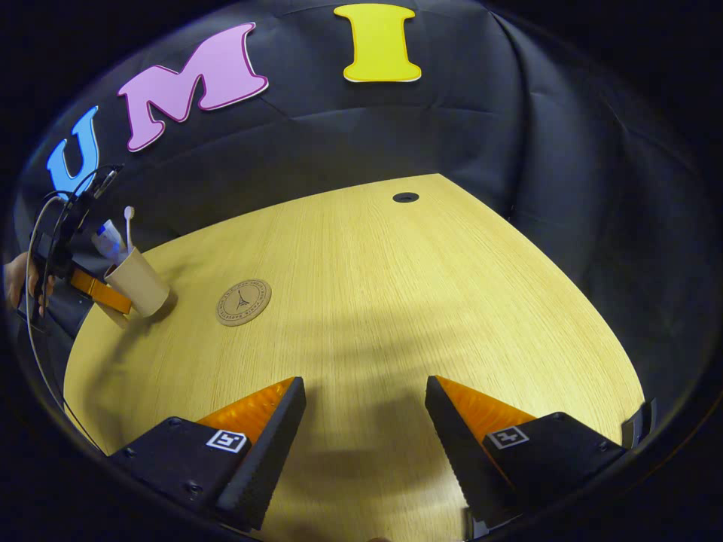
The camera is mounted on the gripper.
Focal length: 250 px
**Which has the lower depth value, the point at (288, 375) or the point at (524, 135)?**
The point at (288, 375)

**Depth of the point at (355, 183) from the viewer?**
0.574m

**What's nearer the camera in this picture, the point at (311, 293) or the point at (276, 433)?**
The point at (276, 433)

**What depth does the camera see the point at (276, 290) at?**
0.329m

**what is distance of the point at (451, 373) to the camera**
0.192m

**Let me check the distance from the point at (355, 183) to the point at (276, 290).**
0.389m

